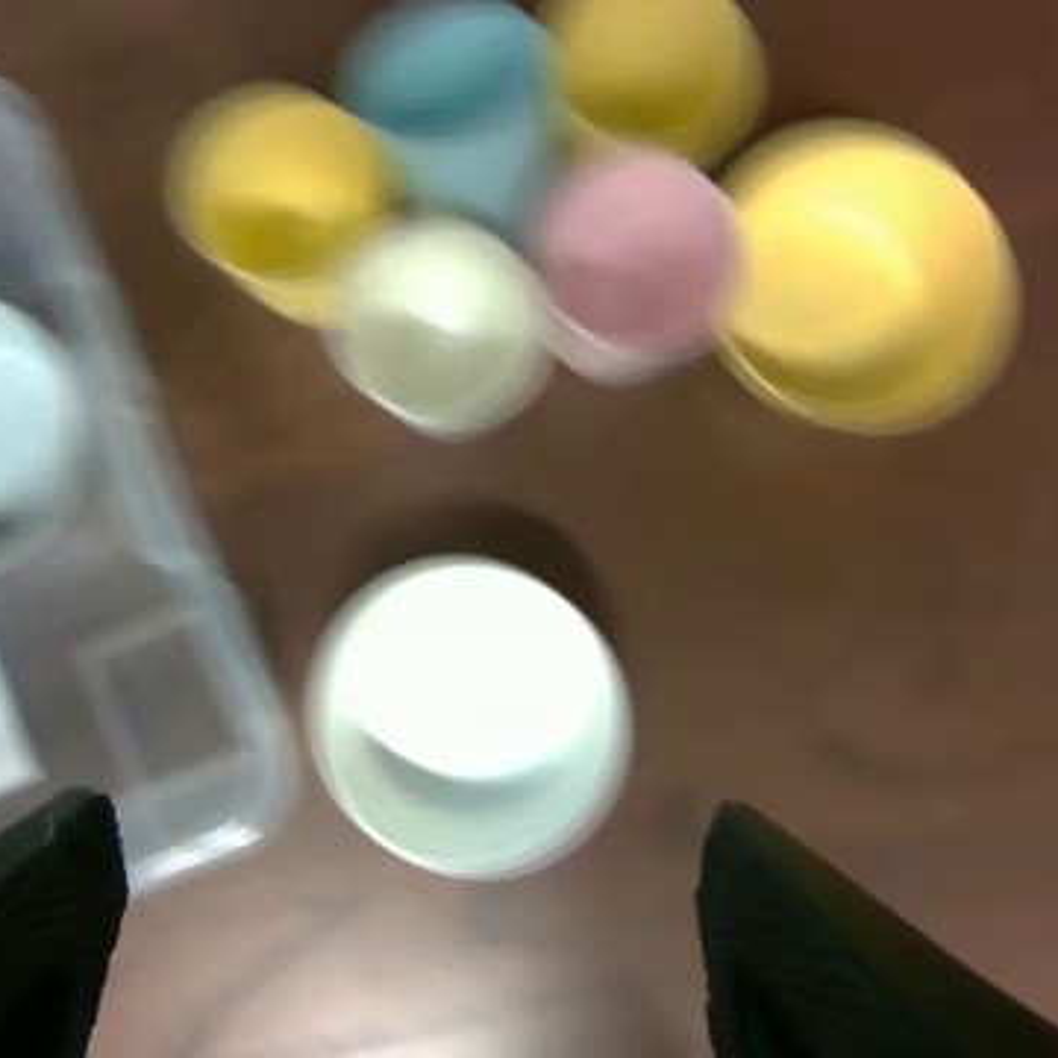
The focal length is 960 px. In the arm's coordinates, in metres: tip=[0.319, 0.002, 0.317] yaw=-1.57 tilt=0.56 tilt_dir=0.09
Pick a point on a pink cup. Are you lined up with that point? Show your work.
Pink cup: at (636, 236)
Where the gripper would land: (444, 698)
Offset right in the picture: about 0.073 m
Offset up in the picture: about 0.174 m
Picture right, in the arm's axes = (cos(yaw), sin(yaw)) = (cos(-1.57), sin(-1.57)) = (0.001, -1.000)
Picture up, in the arm's axes = (-sin(yaw), cos(yaw)) = (1.000, 0.001)
Move = offset right * picture right + offset up * picture up = 0.073 * (0.001, -1.000) + 0.174 * (1.000, 0.001) = (0.174, -0.073) m
Target = tip + move = (0.319, 0.002) + (0.174, -0.073) = (0.493, -0.071) m
Length of the move = sqrt(0.174^2 + (-0.073)^2) = 0.189 m
Lined up (within 0.02 m)? 0.189 >= 0.02, so no
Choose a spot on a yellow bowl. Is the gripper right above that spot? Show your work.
Yellow bowl: at (871, 321)
Where the gripper would land: (444, 698)
Offset right in the picture: about 0.190 m
Offset up in the picture: about 0.166 m
Picture right, in the arm's axes = (cos(yaw), sin(yaw)) = (cos(-1.57), sin(-1.57)) = (0.001, -1.000)
Picture up, in the arm's axes = (-sin(yaw), cos(yaw)) = (1.000, 0.001)
Move = offset right * picture right + offset up * picture up = 0.190 * (0.001, -1.000) + 0.166 * (1.000, 0.001) = (0.166, -0.190) m
Target = tip + move = (0.319, 0.002) + (0.166, -0.190) = (0.485, -0.188) m
Length of the move = sqrt(0.166^2 + (-0.190)^2) = 0.252 m
Lined up (within 0.02 m)? 0.252 >= 0.02, so no
